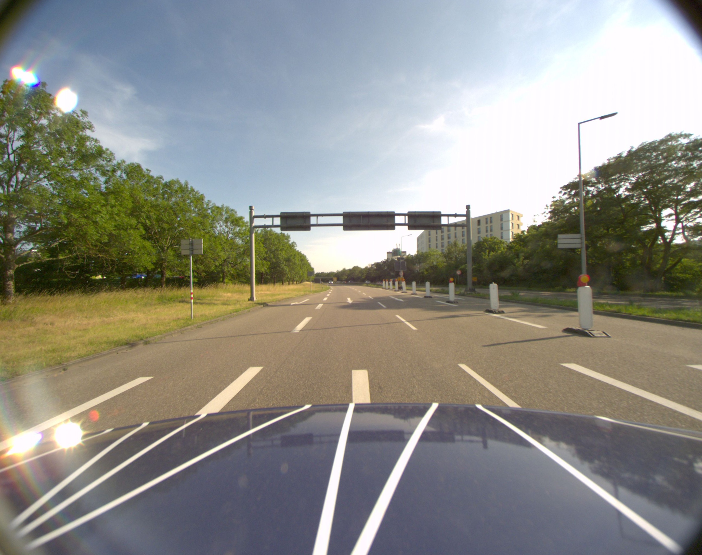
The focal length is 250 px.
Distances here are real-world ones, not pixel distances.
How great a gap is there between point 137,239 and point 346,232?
12.9 m

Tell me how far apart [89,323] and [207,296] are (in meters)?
9.66

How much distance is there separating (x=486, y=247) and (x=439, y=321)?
4734 cm

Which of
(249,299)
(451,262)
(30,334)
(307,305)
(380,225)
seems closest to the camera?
(30,334)

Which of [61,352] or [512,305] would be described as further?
[512,305]

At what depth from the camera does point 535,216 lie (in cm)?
4060

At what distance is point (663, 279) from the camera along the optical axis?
2465 cm

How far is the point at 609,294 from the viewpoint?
802 inches

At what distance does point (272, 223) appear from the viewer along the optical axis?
19.4 meters

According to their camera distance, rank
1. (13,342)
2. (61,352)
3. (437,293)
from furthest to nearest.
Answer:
(437,293)
(13,342)
(61,352)

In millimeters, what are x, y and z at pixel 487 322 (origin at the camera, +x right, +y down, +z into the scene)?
(4826, 1498, 8831)

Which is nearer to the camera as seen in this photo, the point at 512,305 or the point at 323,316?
the point at 323,316

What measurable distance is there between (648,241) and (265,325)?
3326 cm

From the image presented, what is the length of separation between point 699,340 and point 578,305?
2.76 metres

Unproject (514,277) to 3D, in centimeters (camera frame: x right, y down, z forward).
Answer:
(2242, -36, 3404)

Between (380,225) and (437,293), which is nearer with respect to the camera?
(380,225)

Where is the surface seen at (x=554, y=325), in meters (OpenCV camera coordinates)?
(6.46, 1.46, 7.87)

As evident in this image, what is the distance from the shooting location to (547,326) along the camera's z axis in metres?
7.87

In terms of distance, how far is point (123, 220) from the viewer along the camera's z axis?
14213 mm

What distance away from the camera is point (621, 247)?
19.2m

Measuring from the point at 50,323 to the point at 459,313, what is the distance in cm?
1616

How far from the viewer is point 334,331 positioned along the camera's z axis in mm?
8020

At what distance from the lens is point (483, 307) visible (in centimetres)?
1292
